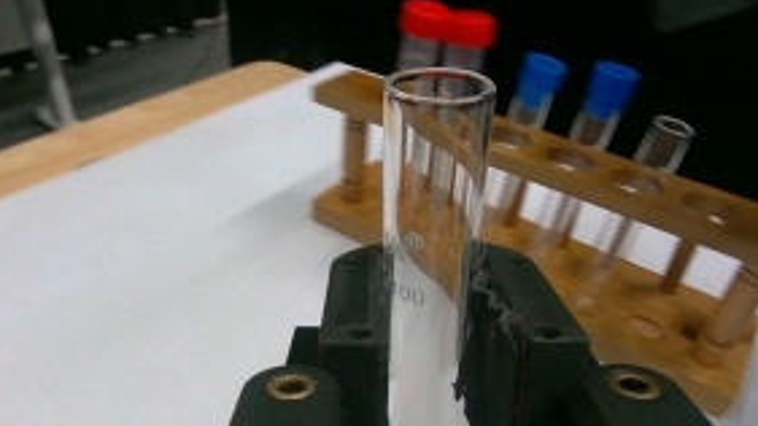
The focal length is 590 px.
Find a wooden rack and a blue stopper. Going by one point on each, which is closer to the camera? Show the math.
Wooden rack: pixel (664, 327), depth ≈ 28.3 cm
Blue stopper: pixel (616, 79), depth ≈ 23.6 cm
Comparison: 23.6 < 28.3
Closer to the camera: blue stopper
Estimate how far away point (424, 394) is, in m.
0.091
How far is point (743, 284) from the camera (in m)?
0.236
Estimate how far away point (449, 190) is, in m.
0.071
